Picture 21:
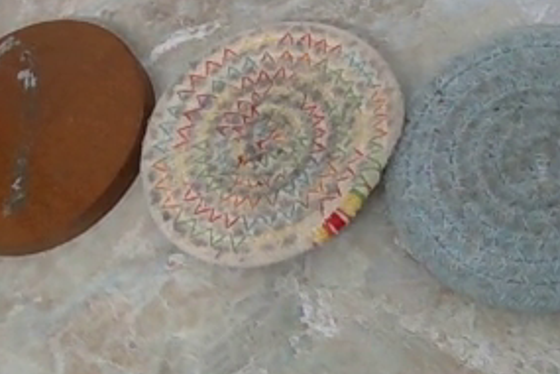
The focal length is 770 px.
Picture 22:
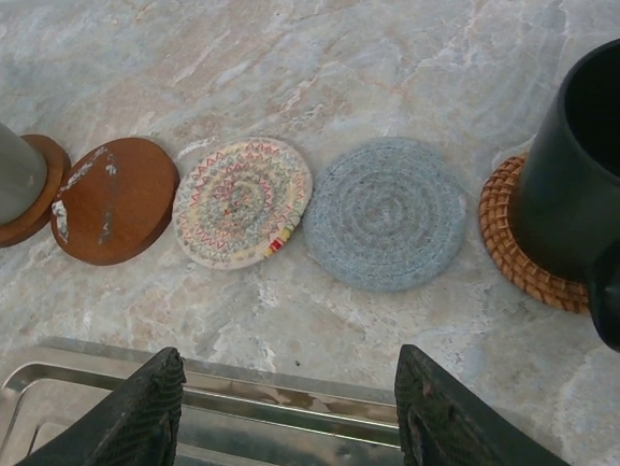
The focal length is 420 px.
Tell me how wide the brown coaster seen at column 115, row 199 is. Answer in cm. 11 centimeters
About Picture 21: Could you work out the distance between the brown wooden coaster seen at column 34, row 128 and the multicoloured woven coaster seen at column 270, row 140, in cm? 10 centimeters
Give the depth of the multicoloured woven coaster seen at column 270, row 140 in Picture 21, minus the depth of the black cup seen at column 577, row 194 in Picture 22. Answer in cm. 13 centimeters
